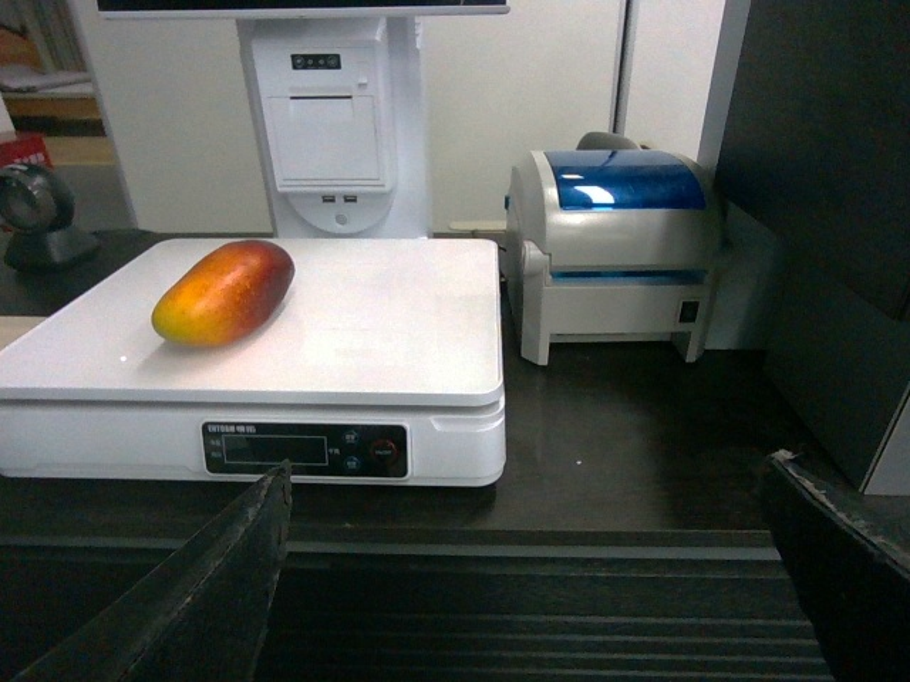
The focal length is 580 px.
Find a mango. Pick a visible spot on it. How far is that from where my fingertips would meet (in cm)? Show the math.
Where the fingertips would meet: at (518, 483), depth ~ 10.1 cm
Mango: at (223, 291), depth ~ 37.7 cm
Ahead = object depth - fingertip depth = 37.7 - 10.1 = 27.6 cm
Right of the fingertips ~ -16.9 cm
Down from the fingertips ~ -6.3 cm
Total distance = sqrt(ahead**2 + right**2 + down**2) = sqrt(27.6**2 + (-16.9)**2 + (-6.3)**2) = 33.0 cm
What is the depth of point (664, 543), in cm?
38.0
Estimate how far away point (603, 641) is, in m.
0.419
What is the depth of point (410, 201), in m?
0.652
